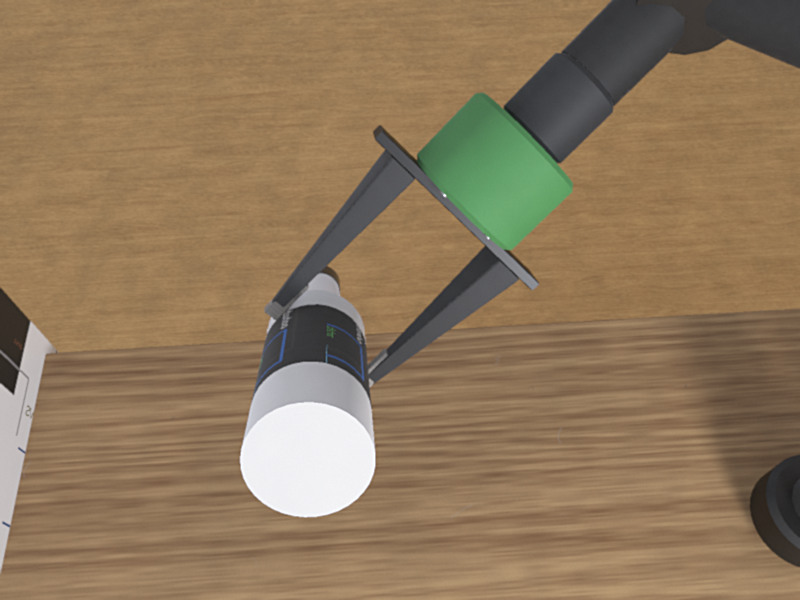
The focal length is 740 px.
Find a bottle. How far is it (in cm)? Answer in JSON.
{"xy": [311, 407], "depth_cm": 32.2}
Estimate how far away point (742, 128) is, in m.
1.52
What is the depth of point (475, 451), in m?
0.53
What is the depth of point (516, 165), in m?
0.37
